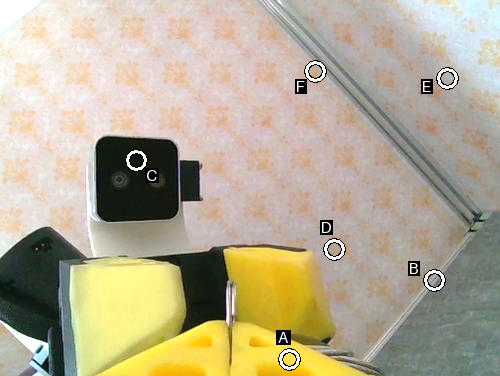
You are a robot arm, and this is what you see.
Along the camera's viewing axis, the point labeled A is 7 cm out.
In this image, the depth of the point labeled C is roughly 19 cm.
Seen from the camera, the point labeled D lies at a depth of 82 cm.
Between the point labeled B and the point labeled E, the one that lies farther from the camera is the point labeled B.
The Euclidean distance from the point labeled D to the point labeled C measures 69 cm.
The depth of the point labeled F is 84 cm.
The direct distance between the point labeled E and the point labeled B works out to 38 cm.
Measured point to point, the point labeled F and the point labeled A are 83 cm apart.
